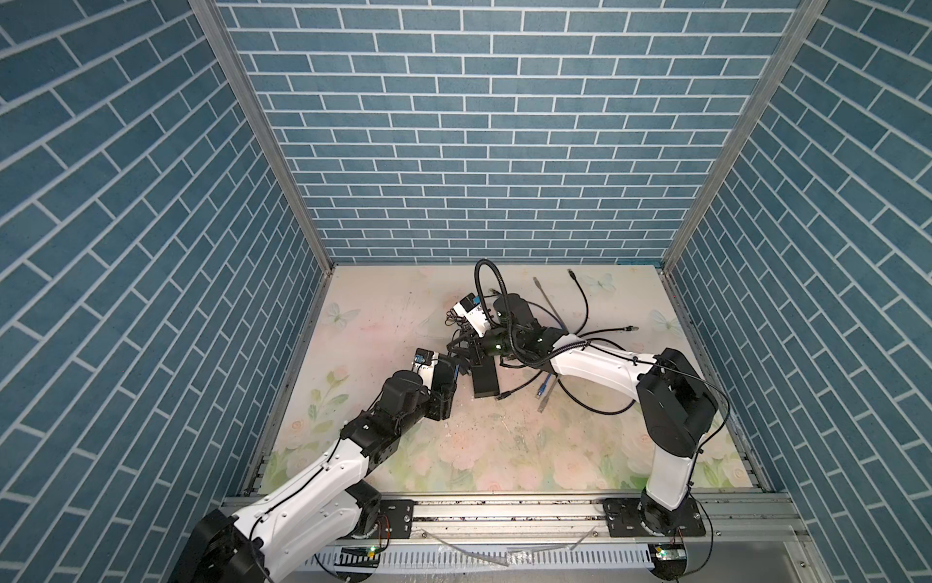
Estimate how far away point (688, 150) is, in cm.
96.6
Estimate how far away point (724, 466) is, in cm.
82.9
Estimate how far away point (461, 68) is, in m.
0.808
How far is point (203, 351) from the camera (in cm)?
71.7
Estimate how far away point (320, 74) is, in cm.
82.6
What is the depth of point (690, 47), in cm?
78.2
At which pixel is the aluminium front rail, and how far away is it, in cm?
(409, 521), 74.5 cm
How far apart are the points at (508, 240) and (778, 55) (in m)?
0.780
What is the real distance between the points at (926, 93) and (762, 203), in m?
0.332
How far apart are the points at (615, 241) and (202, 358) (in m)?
1.167
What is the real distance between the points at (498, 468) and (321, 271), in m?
0.896
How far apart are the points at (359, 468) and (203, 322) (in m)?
0.459
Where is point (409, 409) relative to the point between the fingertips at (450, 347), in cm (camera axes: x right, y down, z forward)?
-5.8, 8.7, -18.5
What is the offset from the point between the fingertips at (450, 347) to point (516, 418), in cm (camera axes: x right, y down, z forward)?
15.9, 18.8, 6.1
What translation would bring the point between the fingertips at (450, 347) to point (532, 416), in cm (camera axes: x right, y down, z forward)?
20.0, 18.5, 6.7
